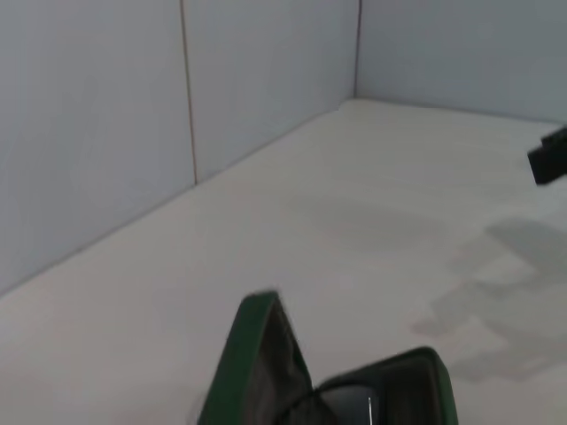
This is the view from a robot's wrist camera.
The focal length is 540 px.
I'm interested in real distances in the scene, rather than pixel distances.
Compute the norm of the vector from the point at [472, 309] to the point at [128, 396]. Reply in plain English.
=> My estimate is 21.7 centimetres.
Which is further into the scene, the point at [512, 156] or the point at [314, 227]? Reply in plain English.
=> The point at [512, 156] sits farther back.
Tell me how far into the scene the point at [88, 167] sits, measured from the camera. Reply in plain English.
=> Looks like 40.0 centimetres.
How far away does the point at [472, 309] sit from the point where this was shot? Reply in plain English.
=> It's about 35.1 centimetres away.
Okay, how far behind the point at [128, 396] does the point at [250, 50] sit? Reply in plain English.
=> That's about 25.6 centimetres.
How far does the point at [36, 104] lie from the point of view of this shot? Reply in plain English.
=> Depth: 34.8 centimetres.
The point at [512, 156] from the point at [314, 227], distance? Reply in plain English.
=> Around 27.9 centimetres.
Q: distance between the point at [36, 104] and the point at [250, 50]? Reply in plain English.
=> My estimate is 24.9 centimetres.
